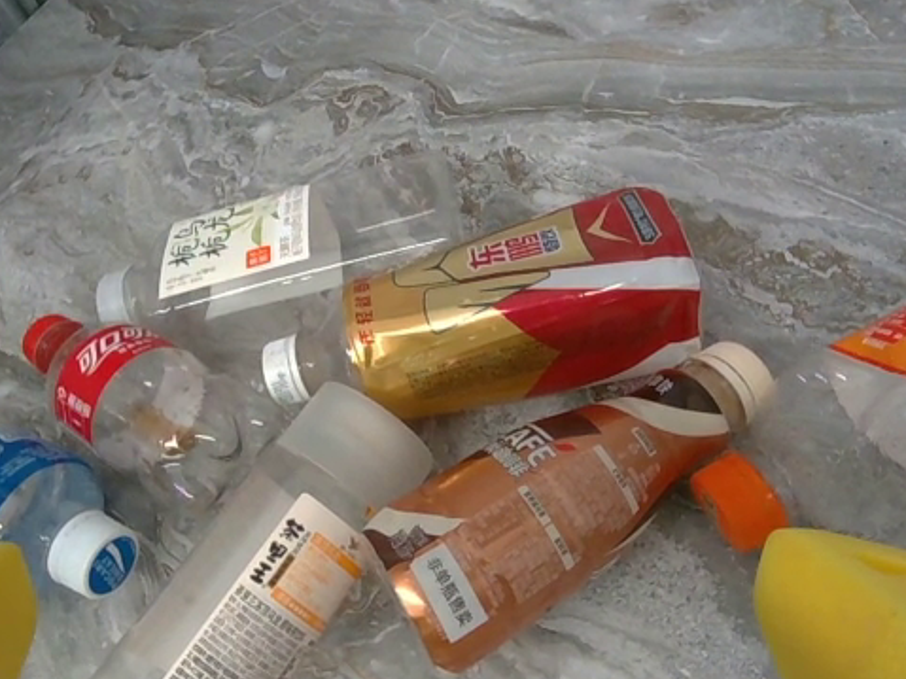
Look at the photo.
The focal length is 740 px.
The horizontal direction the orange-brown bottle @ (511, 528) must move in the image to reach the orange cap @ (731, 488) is right.
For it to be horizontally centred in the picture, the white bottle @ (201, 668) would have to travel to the right.
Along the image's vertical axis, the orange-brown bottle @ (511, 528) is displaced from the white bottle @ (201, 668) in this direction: up.
